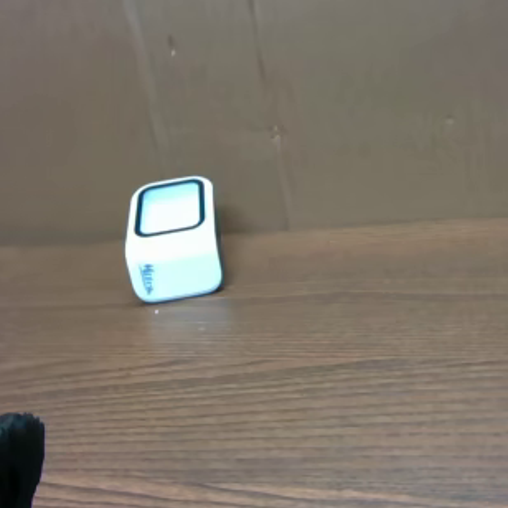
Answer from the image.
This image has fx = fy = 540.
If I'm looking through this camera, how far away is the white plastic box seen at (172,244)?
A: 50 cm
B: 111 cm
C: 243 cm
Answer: A
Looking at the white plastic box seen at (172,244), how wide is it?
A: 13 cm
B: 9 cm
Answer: B
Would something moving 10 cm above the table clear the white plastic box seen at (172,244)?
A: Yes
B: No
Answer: A
